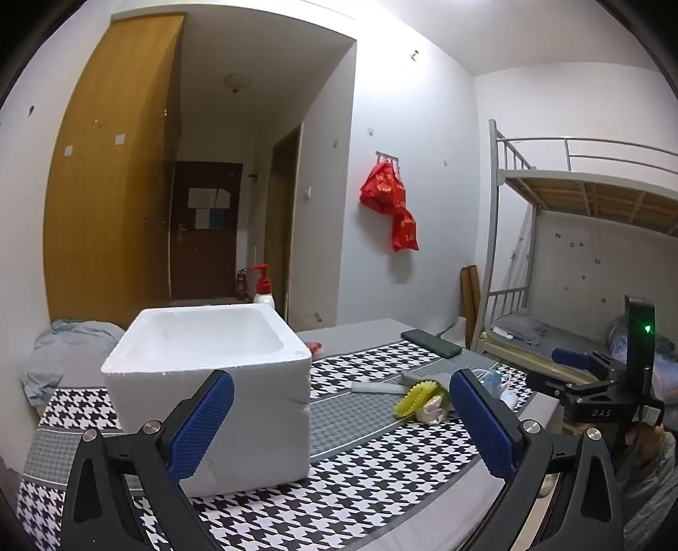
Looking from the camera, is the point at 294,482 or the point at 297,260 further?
the point at 297,260

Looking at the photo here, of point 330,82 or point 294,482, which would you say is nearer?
point 294,482

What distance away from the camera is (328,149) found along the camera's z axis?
5.348 feet

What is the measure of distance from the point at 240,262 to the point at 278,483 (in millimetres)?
3871

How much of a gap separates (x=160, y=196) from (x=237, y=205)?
4.872ft

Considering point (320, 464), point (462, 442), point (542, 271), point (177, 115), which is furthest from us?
point (177, 115)

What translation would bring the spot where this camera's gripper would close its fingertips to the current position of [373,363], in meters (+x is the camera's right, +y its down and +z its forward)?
(0.068, 0.110, 0.405)

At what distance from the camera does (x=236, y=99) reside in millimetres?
2183

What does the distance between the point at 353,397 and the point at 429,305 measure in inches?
73.24

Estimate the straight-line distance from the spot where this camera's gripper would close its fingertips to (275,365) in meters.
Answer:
0.079

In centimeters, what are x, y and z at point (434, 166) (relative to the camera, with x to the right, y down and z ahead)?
(75.1, -103.6, 183.0)

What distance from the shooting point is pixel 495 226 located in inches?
51.61

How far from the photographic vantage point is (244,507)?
18.5cm

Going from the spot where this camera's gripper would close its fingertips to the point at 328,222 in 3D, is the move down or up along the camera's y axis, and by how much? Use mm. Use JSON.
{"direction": "up", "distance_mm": 512}

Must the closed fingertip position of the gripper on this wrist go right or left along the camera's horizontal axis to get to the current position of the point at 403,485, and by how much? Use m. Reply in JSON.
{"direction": "right", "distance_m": 0.070}

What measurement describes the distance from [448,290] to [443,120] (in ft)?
5.089

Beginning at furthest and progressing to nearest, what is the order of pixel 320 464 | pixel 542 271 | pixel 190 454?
1. pixel 542 271
2. pixel 320 464
3. pixel 190 454

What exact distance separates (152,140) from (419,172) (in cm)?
199.6

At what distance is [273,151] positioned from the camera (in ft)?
8.577

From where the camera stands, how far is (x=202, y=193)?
3.180 metres

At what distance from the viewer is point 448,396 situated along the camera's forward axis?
1.174 ft

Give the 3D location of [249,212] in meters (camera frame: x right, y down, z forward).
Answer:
(-1.356, -1.217, 3.568)

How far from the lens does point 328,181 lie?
1.646 m

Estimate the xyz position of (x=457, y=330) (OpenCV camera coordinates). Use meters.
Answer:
(1.031, 0.317, 2.149)

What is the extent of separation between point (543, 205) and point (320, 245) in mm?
1865

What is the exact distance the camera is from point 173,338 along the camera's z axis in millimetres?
281

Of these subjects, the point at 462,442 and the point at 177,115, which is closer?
the point at 462,442
